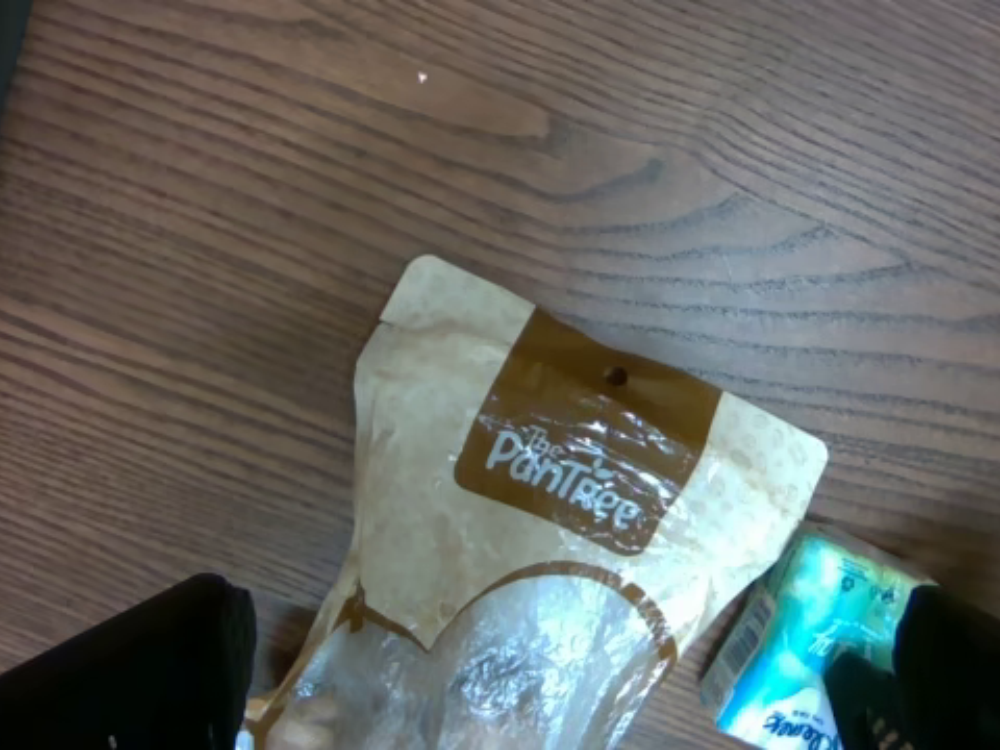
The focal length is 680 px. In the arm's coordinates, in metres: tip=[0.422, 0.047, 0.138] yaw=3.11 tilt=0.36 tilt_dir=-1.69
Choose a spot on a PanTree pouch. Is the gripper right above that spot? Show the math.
PanTree pouch: pixel (582, 490)
Spot straight below the gripper: (556, 446)
Offset right in the image ≈ 0.008 m
Offset up in the image ≈ -0.015 m
Image right, in the arm's axes = (cos(yaw), sin(yaw)) = (cos(3.11), sin(3.11)) = (-1.000, 0.032)
Image up, in the arm's axes = (-sin(yaw), cos(yaw)) = (-0.032, -1.000)
Move = offset right × image right + offset up × image up = 0.008 × (-1.000, 0.032) + (-0.015) × (-0.032, -1.000) = (-0.008, 0.015) m
Goal = tip + move = (0.422, 0.047) + (-0.008, 0.015) = (0.414, 0.062) m
Length of the move = √((-0.008)² + 0.015²) = 0.017 m
Lined up (within 0.02 m)? 0.017 < 0.02, so yes
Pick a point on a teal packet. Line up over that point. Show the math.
Teal packet: pixel (828, 601)
Spot straight below the gripper: (556, 446)
Offset right in the image ≈ 0.089 m
Offset up in the image ≈ -0.050 m
Image right, in the arm's axes = (cos(yaw), sin(yaw)) = (cos(3.11), sin(3.11)) = (-1.000, 0.032)
Image up, in the arm's axes = (-sin(yaw), cos(yaw)) = (-0.032, -1.000)
Move = offset right × image right + offset up × image up = 0.089 × (-1.000, 0.032) + (-0.050) × (-0.032, -1.000) = (-0.087, 0.053) m
Goal = tip + move = (0.422, 0.047) + (-0.087, 0.053) = (0.335, 0.100) m
Length of the move = √((-0.087)² + 0.053²) = 0.102 m
Lined up already (within 0.02 m)? 0.102 ≥ 0.02, so no
